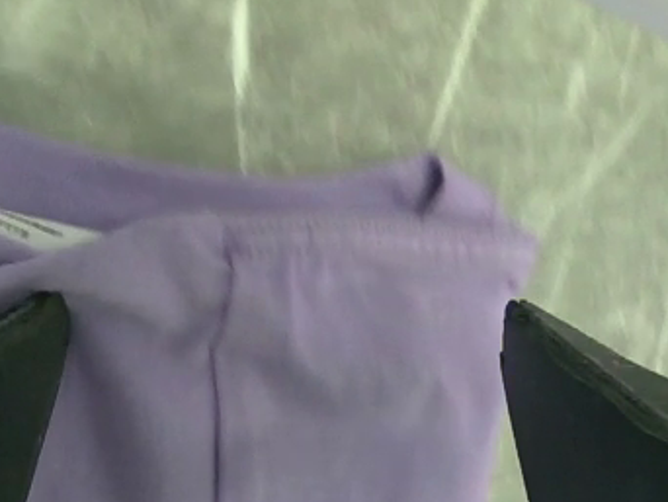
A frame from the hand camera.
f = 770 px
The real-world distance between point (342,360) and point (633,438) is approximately 4.2 inches.
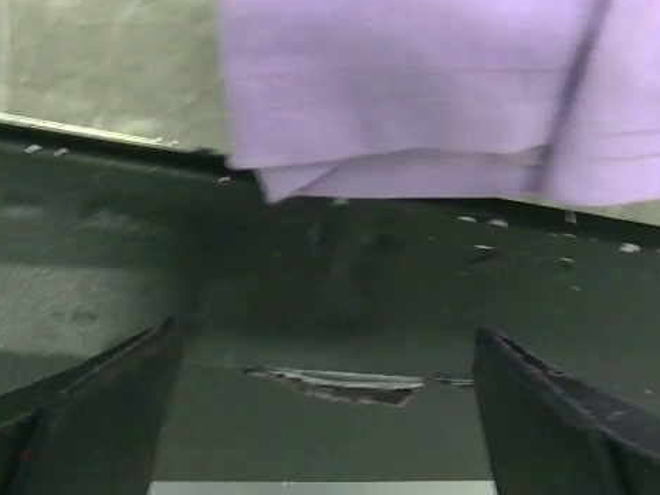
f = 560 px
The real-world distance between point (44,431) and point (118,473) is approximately 1.2 inches.
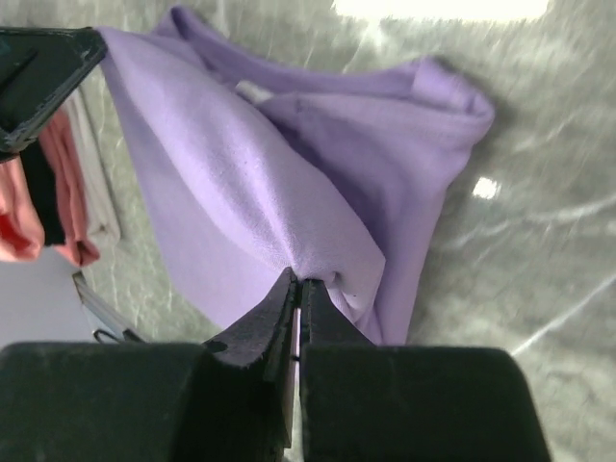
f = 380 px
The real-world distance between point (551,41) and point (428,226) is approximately 3.5 inches.
